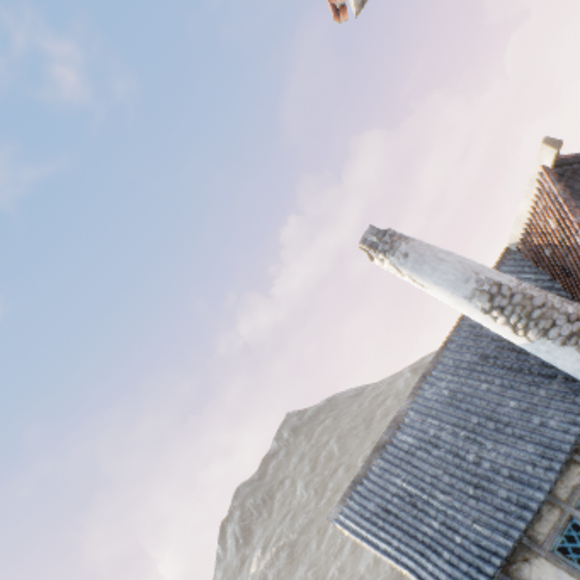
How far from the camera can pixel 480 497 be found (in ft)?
31.2

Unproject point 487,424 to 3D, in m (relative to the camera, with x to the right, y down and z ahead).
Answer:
(3.88, 2.72, 10.56)

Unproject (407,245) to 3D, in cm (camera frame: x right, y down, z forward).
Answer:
(219, -72, 1061)

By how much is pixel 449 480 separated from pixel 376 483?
1.77 metres

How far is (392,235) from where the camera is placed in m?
10.8

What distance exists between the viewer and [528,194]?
38.3 ft

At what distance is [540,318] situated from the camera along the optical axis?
9.37 metres

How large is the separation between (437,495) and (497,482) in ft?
3.95

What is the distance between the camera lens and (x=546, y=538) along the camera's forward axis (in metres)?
8.84

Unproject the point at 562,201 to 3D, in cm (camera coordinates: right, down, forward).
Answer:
(489, -147, 1041)

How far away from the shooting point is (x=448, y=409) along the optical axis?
11.4m

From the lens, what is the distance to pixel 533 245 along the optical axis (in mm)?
12337

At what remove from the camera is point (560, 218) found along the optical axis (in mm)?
10714

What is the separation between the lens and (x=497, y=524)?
8862mm

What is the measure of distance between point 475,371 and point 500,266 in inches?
118

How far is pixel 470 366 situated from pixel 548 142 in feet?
14.9
